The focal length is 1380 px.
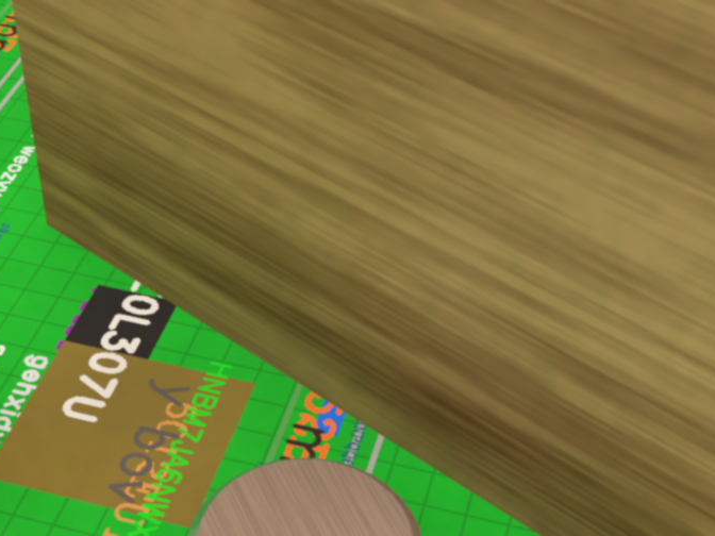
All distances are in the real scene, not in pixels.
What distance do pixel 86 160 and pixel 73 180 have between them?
0.020 m

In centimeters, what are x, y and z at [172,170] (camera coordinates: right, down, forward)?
(-7.6, -4.0, 56.7)

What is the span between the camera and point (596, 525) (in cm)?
51.0

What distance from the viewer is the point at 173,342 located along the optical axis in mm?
606

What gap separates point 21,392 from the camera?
0.581 meters

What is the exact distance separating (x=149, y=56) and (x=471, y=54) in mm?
161

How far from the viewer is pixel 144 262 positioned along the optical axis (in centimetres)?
62.1

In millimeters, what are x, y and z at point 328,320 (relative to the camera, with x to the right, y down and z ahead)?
(-12, 21, 552)

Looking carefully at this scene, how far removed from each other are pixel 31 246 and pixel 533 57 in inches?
12.60

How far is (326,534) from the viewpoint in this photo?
1.605 feet

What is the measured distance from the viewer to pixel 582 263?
0.443 m

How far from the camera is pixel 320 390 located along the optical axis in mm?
582

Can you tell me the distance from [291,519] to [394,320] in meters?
0.085

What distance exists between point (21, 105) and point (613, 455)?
15.65 inches

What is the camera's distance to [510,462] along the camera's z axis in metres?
0.523

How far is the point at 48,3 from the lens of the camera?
0.562 m

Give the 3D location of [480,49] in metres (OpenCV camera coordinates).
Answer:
(0.038, -0.067, 0.423)
